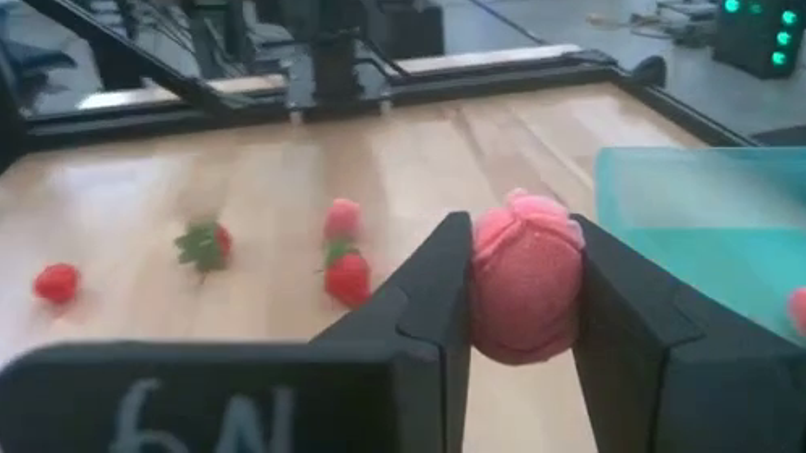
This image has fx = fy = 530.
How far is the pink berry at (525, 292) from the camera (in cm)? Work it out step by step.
Physical size ≈ 2.8 cm
Endpoints: (522, 363), (531, 195)
Apparent size = √((531 − 522)² + (363 − 195)²) = 168 px
Distance from the camera = focal length × physical size / apparent size = 530 × 2.8 / 168 = 8.8 cm
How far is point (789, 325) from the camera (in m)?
0.322
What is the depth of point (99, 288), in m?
0.372
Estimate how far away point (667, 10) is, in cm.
391.4
